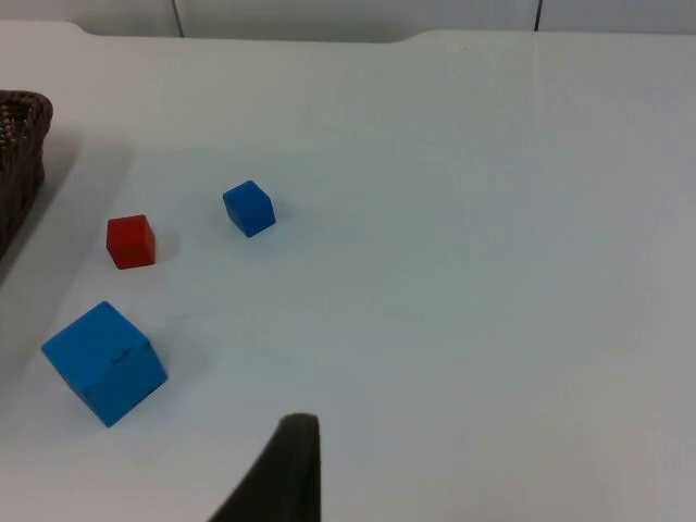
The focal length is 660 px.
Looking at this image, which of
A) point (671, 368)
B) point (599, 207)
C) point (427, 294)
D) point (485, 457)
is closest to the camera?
point (485, 457)

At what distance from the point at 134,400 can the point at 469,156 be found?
0.35m

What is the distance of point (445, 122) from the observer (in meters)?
0.62

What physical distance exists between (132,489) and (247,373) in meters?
0.10

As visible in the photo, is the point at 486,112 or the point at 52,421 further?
the point at 486,112

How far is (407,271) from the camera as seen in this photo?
50.8 centimetres

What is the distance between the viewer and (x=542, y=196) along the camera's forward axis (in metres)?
0.55

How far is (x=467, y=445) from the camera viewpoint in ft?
1.35

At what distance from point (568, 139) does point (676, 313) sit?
0.20m

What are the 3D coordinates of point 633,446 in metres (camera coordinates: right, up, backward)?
(0.174, -0.101, -0.406)

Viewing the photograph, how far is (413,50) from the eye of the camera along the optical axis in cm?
70.8

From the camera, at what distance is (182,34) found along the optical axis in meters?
0.78

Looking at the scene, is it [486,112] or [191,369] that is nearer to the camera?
[191,369]

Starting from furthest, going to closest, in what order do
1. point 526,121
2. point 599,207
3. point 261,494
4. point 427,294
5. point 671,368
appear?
point 526,121, point 599,207, point 427,294, point 671,368, point 261,494

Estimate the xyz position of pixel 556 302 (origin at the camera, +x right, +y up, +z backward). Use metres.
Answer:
(0.151, -0.017, -0.480)

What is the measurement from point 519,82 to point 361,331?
13.29 inches

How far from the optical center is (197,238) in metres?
0.54

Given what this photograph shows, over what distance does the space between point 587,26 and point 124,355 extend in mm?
600

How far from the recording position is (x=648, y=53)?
67.7 cm

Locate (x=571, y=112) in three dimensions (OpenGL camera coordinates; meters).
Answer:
(0.209, 0.156, -0.622)

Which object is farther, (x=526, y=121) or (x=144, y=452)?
(x=526, y=121)

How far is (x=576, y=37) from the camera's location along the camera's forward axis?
2.316ft

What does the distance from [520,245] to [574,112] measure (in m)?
0.18
